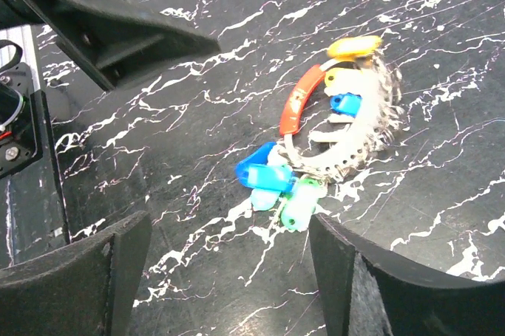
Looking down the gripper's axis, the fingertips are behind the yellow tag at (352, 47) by 20.3 cm.
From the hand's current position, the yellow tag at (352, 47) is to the right.
